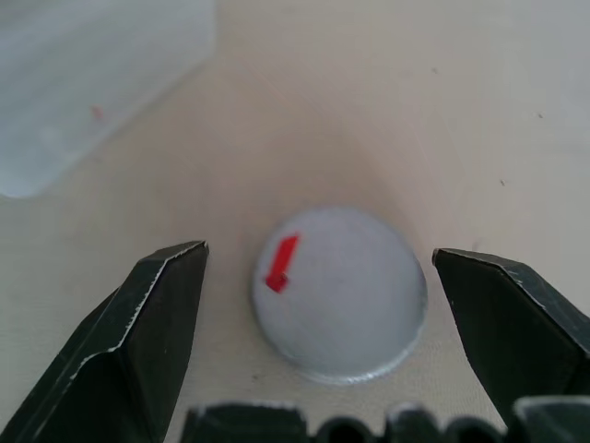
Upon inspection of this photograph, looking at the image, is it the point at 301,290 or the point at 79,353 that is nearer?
the point at 79,353

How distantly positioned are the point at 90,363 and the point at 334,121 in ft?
0.383

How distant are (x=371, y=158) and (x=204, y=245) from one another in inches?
2.88

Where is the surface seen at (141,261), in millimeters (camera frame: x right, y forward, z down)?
(-31, 75, 8)

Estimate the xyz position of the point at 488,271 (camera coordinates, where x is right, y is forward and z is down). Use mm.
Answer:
(42, 76, 11)

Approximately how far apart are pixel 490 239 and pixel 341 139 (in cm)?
6.3

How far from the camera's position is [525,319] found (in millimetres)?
66

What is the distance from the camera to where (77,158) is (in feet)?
0.408

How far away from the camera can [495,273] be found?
0.074 m

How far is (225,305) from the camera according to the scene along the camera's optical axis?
101 mm

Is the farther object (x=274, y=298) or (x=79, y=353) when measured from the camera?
(x=274, y=298)

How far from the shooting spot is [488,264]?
0.077 m

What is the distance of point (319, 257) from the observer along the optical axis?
104mm

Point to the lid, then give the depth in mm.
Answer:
(340, 292), 100 mm

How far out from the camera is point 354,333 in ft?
0.313

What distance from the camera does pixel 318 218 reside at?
4.38 inches
